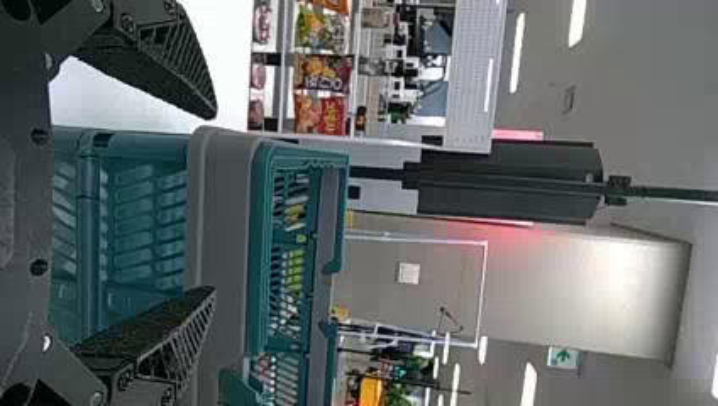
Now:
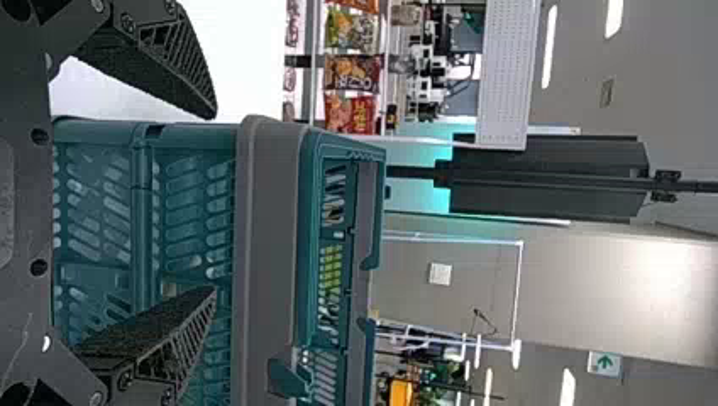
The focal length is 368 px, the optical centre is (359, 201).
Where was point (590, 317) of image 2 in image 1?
[549, 314]
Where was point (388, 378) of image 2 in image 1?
[359, 375]
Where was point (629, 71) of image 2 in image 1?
[589, 80]
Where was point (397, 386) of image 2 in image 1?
[367, 383]
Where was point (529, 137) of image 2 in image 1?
[494, 142]
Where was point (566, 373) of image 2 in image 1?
[528, 366]
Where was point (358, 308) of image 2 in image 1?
[319, 312]
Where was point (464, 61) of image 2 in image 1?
[437, 63]
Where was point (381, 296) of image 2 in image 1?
[353, 295]
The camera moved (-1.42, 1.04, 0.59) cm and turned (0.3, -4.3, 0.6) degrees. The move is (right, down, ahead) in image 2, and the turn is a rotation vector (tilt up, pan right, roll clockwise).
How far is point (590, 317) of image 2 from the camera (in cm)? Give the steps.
Match in image 1: (549, 314)
Lens distortion: small
With the camera's turn undone = (549, 314) rotated by (-0.3, 4.3, -0.6) degrees = (587, 319)
Parallax in x = 587 − 590 = -3 px, too small to triangulate
Depth by eye ≈ 205.3 cm
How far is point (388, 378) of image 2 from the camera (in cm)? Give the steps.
Match in image 1: (359, 375)
Lens distortion: small
With the camera's turn undone = (359, 375) rotated by (-0.3, 4.3, -0.6) degrees = (389, 378)
Parallax in x = 389 − 388 = 1 px, too small to triangulate
Depth by eye ≈ 390.4 cm
